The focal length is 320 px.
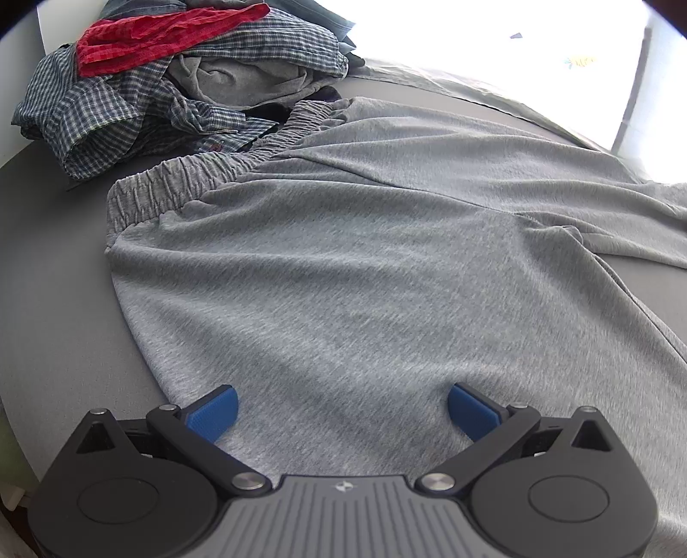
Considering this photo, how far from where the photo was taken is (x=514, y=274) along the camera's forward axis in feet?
0.657

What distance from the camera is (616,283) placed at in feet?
0.582

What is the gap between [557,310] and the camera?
182mm

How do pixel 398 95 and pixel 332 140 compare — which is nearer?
pixel 332 140

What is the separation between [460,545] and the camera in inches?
1.62

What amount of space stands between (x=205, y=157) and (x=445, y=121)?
0.325 m

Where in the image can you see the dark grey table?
(47, 266)

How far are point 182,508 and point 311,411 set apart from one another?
0.106 m

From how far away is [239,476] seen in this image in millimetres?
62

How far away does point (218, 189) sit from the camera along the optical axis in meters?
0.232

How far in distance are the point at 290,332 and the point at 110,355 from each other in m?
0.125

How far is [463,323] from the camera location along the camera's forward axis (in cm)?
18.0

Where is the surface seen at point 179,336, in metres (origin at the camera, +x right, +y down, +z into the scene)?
(-0.096, 0.015, 0.173)

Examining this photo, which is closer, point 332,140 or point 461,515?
point 461,515

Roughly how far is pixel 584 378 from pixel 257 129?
1.310 feet

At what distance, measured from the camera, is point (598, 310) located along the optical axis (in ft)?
0.603

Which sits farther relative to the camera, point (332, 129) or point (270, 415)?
point (332, 129)

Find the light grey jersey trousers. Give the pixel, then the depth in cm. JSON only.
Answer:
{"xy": [365, 266], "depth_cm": 20.0}

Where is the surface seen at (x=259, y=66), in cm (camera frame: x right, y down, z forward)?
(-11.3, -33.5, 33.2)

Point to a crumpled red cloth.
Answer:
[163, 34]
